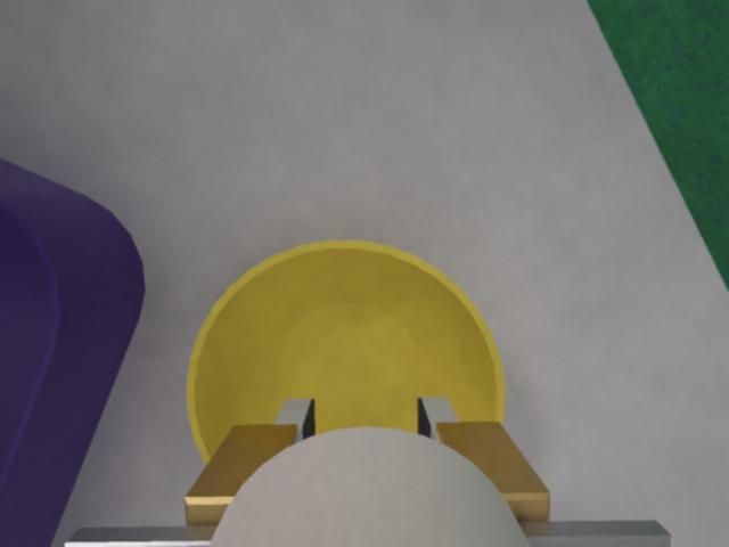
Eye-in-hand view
Q1. What forward advance puts the fingertips level with the bowl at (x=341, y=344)?
[A] 18 mm
[B] 37 mm
[C] 9 mm
[D] 74 mm
A1. [B]

Q2. For the fingers to point straight at the bowl, how much horizontal and vertical travel is needed?
[A] left by 11 mm, then down by 21 mm
[B] left by 11 mm, then up by 21 mm
A2. [B]

Q3. To point the jaws dead-on at point (x=658, y=252), how much should they move horizontally and vertically in the gripper's frame?
[A] left by 130 mm, then down by 62 mm
[B] right by 130 mm, then up by 62 mm
[C] left by 130 mm, then up by 62 mm
[D] right by 130 mm, then down by 62 mm
A3. [B]

Q4. What three-part shift, in the hand's frame, reaches point (x=370, y=364)? Roughly is fine.
A4. right by 2 mm, then up by 12 mm, then forward by 37 mm

Q5. Up or down in the image to point at point (x=319, y=136)?
[A] down
[B] up
A5. [B]

